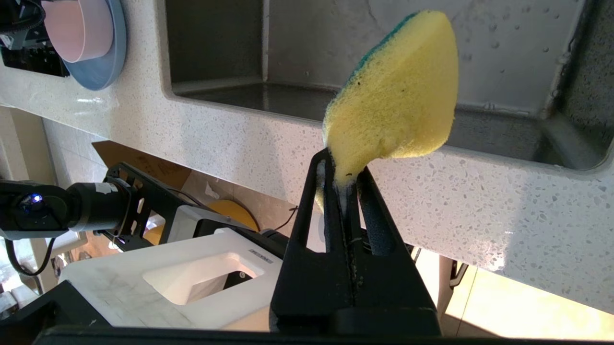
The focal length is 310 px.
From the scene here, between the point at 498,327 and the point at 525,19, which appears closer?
the point at 525,19

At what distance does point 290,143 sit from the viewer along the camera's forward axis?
356 mm

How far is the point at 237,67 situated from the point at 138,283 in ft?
1.371

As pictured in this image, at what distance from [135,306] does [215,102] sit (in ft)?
0.870

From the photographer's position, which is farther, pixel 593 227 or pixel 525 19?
pixel 525 19

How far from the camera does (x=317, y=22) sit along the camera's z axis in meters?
0.526

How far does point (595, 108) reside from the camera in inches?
10.33

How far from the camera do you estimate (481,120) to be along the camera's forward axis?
37.7 cm

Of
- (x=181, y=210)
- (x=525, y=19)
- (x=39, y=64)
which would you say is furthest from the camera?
(x=39, y=64)

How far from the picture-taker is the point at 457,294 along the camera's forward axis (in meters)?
1.123

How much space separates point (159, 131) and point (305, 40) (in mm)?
291

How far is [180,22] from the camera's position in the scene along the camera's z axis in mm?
466

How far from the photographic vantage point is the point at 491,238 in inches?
10.39

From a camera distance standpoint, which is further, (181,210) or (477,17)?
(181,210)

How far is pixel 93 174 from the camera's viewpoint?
8.589 ft

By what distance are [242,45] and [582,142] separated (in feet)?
1.695

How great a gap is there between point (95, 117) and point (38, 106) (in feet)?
0.884

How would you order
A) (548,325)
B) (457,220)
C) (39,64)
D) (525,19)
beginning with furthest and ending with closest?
(548,325) → (39,64) → (525,19) → (457,220)

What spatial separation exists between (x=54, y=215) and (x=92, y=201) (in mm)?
57

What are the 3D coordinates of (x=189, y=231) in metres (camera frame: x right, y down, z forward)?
(-0.194, 0.099, 0.505)

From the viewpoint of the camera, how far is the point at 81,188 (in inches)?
20.34

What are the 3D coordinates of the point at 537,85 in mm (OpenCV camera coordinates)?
(290, -107, 384)

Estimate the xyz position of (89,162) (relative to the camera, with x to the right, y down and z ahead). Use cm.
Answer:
(-188.7, -6.9, 265.4)
